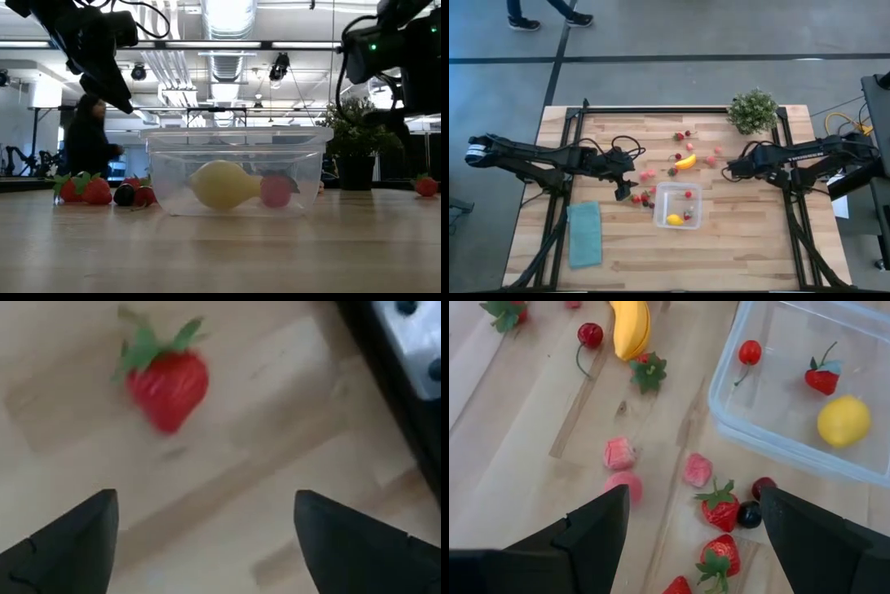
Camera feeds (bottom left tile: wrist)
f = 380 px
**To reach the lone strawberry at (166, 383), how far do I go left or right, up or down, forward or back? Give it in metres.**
left by 0.016, then up by 0.027, then forward by 0.043

